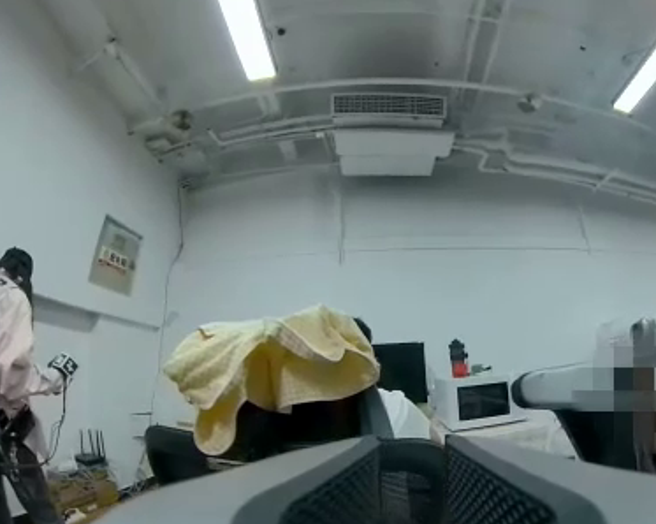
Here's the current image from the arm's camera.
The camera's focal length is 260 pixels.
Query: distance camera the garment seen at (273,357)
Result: About 31 cm
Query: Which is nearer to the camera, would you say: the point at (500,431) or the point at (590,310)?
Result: The point at (500,431)
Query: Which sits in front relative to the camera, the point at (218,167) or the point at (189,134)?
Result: The point at (189,134)
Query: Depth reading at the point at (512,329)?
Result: About 189 cm
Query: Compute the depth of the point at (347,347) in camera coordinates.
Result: About 29 cm
